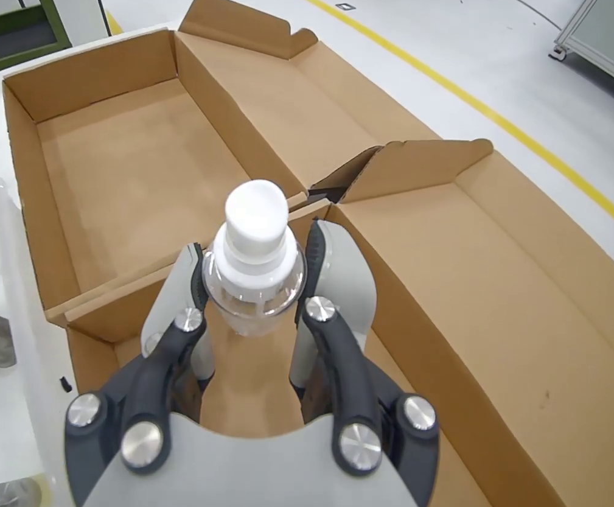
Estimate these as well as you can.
At what distance from the camera does the spot at (294, 233) appear in centimeters? A rough figure will do.

25 cm

What's the depth to the white cap at pixel (254, 218) in centimeters? A rough figure will do.

8 cm

Find the depth of the spot at (552, 59). [centimeters] A rough figure will do.

219 cm

Depth reading at the spot at (234, 256) in centimeters? A rough figure will do.

9 cm

Relative to the camera, is the spot at (478, 450) farther off than the spot at (376, 70)?

no

Which is farther from the spot the photo was taken from, the spot at (34, 216) or the spot at (34, 483)?

the spot at (34, 216)

